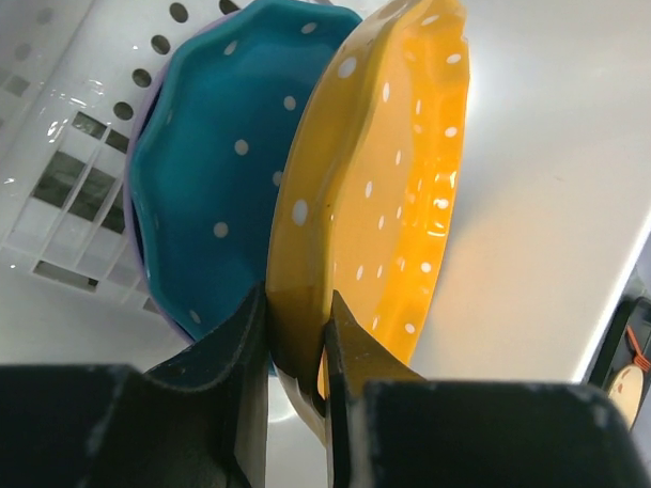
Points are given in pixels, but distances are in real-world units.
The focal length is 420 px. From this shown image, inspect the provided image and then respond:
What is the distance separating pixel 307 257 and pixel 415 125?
14.1cm

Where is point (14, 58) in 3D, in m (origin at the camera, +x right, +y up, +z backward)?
(-0.129, 0.077, -0.170)

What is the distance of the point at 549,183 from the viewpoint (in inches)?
10.22

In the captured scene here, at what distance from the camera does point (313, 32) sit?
0.213 m

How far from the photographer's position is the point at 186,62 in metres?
0.175

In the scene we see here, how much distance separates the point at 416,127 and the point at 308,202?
136 millimetres

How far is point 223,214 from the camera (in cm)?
20.4

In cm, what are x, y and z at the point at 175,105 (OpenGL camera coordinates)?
(-6.4, 5.9, -17.7)

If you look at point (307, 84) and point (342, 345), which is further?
point (307, 84)

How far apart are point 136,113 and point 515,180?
0.757 feet

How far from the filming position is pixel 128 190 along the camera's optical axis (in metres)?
0.173

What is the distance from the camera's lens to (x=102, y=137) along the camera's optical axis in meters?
0.194

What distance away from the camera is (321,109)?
0.120 metres

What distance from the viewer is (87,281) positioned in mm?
203

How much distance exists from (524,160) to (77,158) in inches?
10.29

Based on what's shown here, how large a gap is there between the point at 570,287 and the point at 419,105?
12.9cm

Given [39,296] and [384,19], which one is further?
[39,296]

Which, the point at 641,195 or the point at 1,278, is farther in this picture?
the point at 641,195

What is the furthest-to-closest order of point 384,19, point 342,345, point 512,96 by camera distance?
point 512,96 > point 384,19 > point 342,345

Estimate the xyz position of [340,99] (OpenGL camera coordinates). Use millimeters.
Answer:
(4, 40, -117)

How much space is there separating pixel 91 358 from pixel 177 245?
0.272 feet

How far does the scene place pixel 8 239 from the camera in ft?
0.597

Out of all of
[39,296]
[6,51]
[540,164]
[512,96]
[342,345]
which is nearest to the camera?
[342,345]
